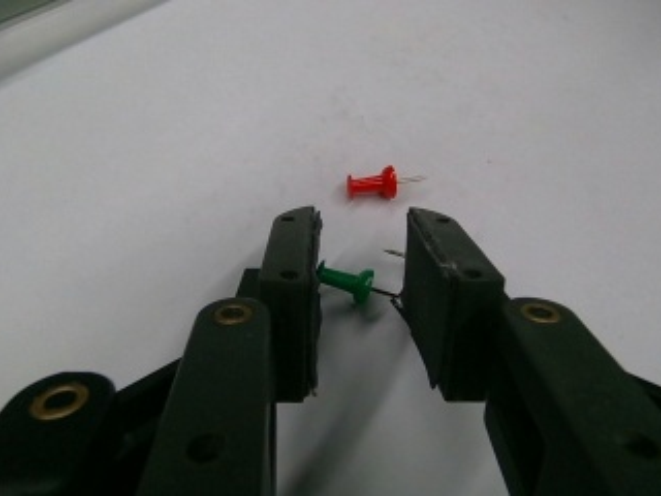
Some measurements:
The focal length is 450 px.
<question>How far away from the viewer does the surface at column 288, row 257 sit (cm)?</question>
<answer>7.9 cm.</answer>
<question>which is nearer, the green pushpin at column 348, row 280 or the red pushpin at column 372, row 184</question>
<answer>The green pushpin.</answer>
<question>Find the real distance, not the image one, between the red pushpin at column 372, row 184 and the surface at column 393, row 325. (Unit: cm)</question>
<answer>4.1 cm.</answer>
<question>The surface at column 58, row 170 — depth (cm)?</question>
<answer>12.4 cm.</answer>
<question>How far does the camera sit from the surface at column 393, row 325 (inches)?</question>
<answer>4.4 in.</answer>
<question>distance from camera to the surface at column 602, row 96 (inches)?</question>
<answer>6.4 in.</answer>
